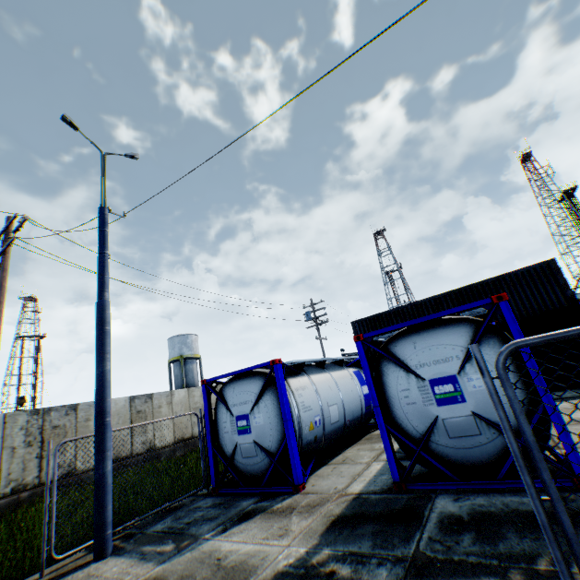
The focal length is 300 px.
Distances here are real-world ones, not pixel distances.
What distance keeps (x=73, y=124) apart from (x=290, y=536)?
10908 millimetres

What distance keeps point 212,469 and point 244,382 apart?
259 centimetres

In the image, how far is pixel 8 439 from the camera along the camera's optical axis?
37.8 feet

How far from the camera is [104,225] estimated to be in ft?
25.6

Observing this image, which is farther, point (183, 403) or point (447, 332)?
point (183, 403)

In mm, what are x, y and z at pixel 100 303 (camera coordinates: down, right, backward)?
(351, -4485, -7032)

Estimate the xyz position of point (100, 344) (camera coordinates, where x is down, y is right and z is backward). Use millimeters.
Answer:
(1256, -4285, -6720)

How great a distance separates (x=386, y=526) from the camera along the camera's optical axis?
440 cm

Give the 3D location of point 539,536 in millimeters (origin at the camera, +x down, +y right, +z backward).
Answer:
(2904, 2938, -3455)

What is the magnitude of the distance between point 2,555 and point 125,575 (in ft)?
12.9

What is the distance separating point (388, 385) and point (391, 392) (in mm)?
135

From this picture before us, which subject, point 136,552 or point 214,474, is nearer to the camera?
point 136,552

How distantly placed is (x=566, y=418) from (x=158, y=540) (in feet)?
33.7

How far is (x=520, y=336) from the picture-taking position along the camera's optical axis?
16.5 feet

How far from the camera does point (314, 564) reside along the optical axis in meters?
3.87

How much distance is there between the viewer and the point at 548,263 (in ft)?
53.0

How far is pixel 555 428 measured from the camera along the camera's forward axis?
4.59 m

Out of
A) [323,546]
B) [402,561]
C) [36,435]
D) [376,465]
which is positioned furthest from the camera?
[36,435]

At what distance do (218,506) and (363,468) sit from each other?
11.7 feet

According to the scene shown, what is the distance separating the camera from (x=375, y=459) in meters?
7.90

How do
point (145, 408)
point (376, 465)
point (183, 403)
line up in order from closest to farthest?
point (376, 465) < point (145, 408) < point (183, 403)

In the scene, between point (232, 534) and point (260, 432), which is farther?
point (260, 432)

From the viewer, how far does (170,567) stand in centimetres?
462
